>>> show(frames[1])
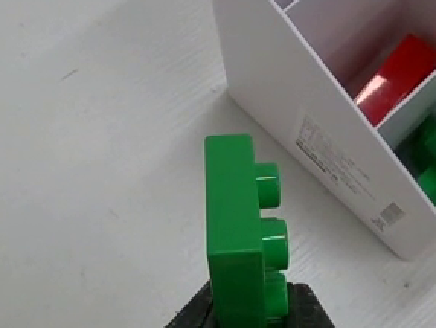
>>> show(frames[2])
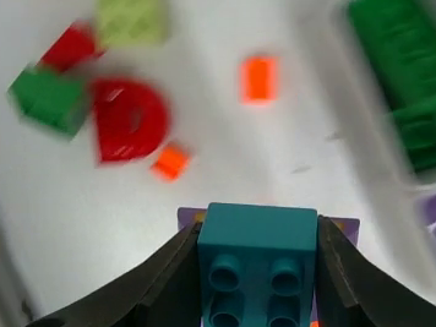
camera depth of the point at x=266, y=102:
27.8 centimetres
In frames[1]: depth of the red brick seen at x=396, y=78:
29.5 centimetres
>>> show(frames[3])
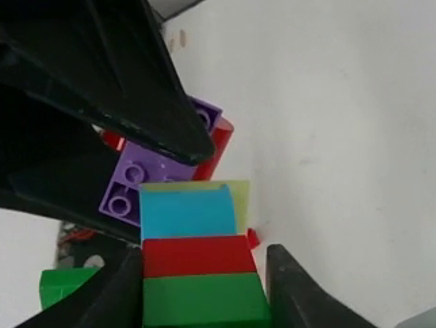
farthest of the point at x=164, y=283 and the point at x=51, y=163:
The point at x=51, y=163
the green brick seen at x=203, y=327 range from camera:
12.4 centimetres
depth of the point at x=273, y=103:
53.8 centimetres
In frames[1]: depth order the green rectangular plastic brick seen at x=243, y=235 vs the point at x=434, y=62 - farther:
The point at x=434, y=62
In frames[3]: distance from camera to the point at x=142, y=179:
22.2 centimetres
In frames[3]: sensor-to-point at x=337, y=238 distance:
43.3 centimetres
